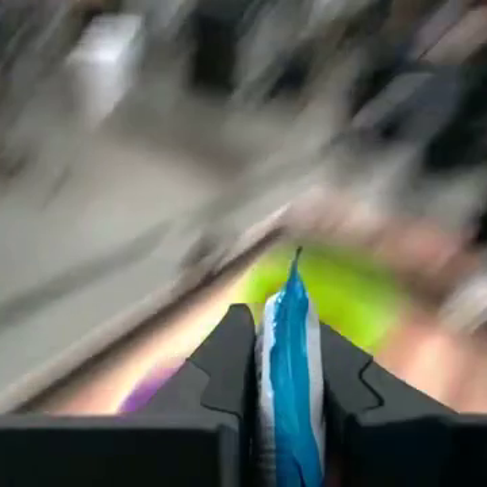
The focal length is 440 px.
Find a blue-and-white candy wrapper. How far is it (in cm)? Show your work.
Position in the image: (290, 448)
Endpoints: (257, 372), (321, 372)
Size in the image = 321 - 257 = 64 px
Actual size ~ 1.0 cm
Depth = focal length * actual size / size in the image = 440 * 1.0 / 64 = 6.9 cm
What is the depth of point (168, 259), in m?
2.30
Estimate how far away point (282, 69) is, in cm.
385.9
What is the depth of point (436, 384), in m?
0.54
